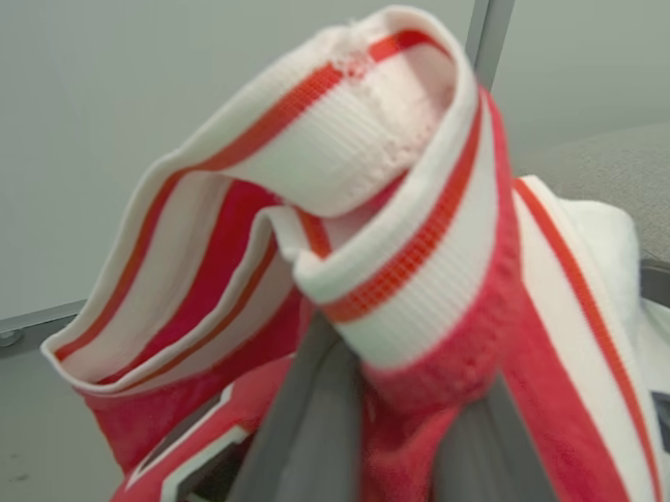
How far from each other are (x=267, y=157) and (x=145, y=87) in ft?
1.760

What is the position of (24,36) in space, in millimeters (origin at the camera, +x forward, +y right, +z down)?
(469, -288, -199)

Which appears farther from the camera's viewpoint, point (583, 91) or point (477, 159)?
point (583, 91)

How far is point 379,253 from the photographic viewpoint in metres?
0.068

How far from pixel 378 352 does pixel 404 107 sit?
3.5 centimetres

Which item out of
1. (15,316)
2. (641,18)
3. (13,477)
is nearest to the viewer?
(13,477)

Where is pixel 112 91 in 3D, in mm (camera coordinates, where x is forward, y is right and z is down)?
(535, -233, -168)

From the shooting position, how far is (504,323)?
0.240 feet

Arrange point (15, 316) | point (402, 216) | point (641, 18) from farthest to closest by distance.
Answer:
1. point (641, 18)
2. point (15, 316)
3. point (402, 216)

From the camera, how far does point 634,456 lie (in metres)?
0.081

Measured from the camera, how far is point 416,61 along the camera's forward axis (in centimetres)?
7.4

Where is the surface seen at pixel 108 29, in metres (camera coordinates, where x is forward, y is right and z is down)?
(0.498, -0.224, -0.220)

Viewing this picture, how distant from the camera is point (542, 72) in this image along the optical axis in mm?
826

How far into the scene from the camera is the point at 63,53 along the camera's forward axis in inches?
19.38

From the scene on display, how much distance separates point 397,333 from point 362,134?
0.028m

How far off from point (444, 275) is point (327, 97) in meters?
0.030

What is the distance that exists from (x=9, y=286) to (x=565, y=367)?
670 mm

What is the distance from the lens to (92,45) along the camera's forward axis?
500mm

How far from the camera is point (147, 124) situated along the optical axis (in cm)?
57.3

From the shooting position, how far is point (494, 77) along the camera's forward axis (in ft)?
2.559

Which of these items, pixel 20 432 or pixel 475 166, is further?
pixel 20 432

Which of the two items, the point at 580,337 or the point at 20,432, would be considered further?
the point at 20,432

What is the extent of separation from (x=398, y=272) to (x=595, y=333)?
4.3 cm
